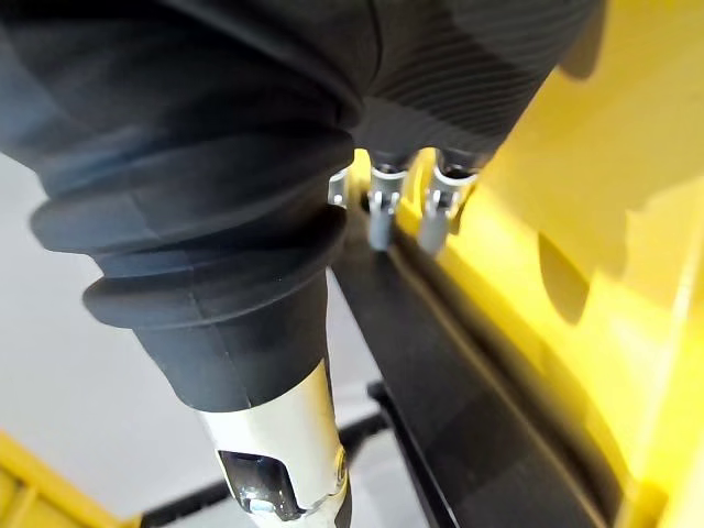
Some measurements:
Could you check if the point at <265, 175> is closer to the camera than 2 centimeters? no
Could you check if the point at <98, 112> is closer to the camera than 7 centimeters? yes
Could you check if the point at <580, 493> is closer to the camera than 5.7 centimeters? no
